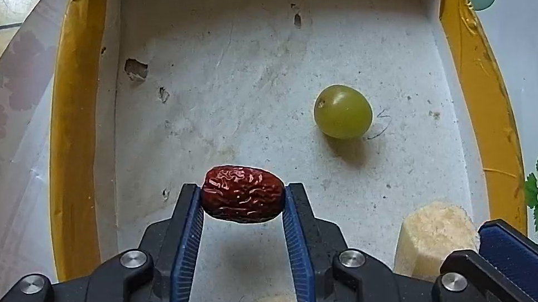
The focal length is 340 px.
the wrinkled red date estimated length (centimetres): 2.8
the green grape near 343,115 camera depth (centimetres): 14.3
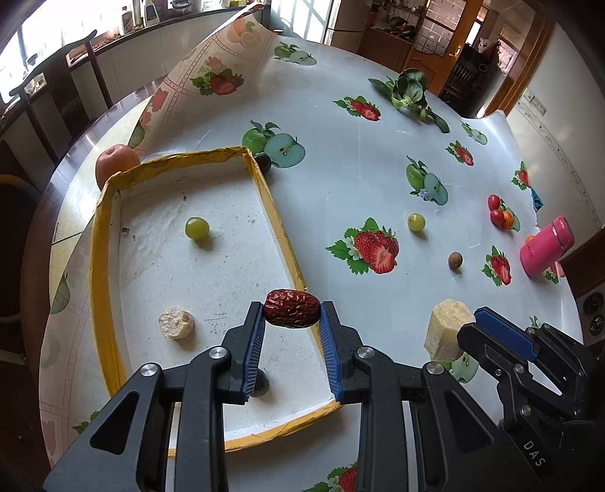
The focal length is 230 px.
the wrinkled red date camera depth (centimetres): 11.3
